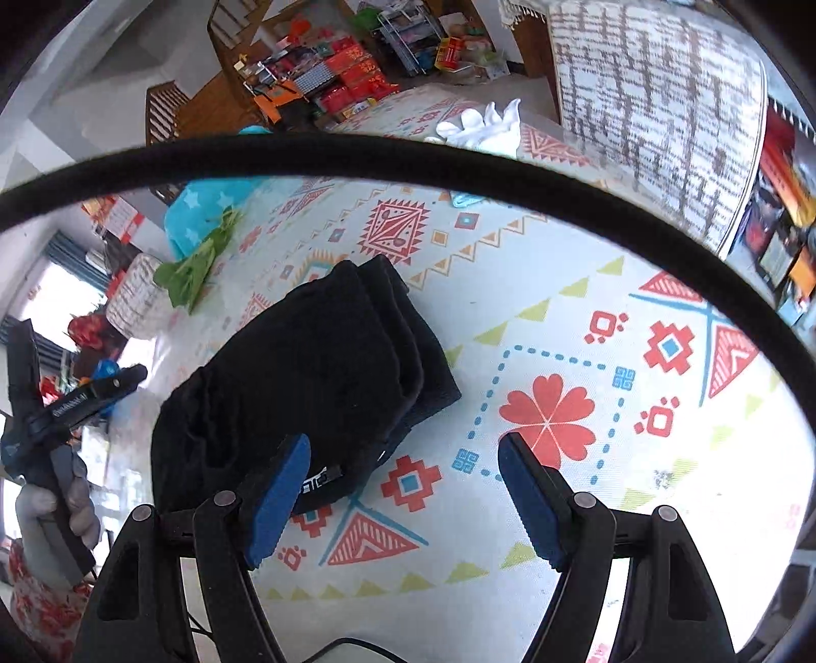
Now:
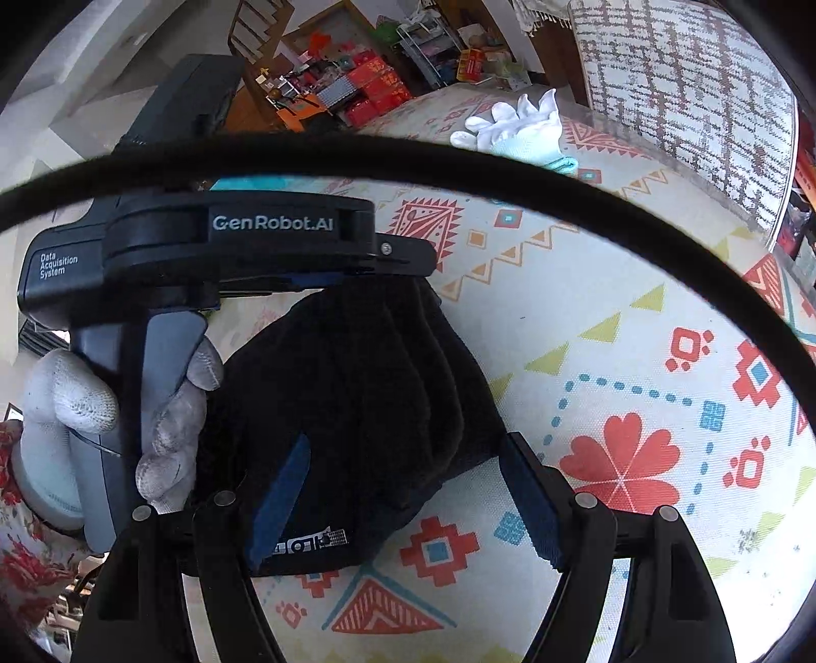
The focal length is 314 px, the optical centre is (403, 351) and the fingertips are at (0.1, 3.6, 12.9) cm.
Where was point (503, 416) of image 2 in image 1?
[455, 376]
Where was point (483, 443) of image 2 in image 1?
[440, 396]
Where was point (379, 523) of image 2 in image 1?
[363, 464]
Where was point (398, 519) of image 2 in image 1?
[378, 460]
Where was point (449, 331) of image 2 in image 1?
[414, 313]
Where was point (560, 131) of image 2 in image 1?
[519, 140]
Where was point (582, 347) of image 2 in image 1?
[518, 324]
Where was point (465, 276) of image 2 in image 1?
[429, 268]
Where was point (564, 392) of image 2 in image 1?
[502, 359]
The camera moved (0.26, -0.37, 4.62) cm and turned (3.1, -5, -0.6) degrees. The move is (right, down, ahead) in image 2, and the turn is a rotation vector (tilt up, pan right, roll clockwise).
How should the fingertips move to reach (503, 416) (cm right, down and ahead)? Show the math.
In image 1: (455, 376)
Lens distortion: too large to triangulate
Depth ≈ 13.2 cm
Right of the camera ≈ 4.5 cm
Down from the camera ≈ 2.9 cm
Offset = (right, down, depth) - fingertips = (4.5, 2.9, 13.2) - (0.1, 3.6, 12.9) = (4.4, -0.7, 0.3) cm
Between the fingers? maybe
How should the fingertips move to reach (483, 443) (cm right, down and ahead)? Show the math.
In image 1: (440, 396)
Lens distortion: too large to triangulate
Depth ≈ 11.6 cm
Right of the camera ≈ 3.1 cm
Down from the camera ≈ 3.6 cm
Offset = (right, down, depth) - fingertips = (3.1, 3.6, 11.6) - (0.1, 3.6, 12.9) = (3.0, 0.0, -1.3) cm
Between the fingers? maybe
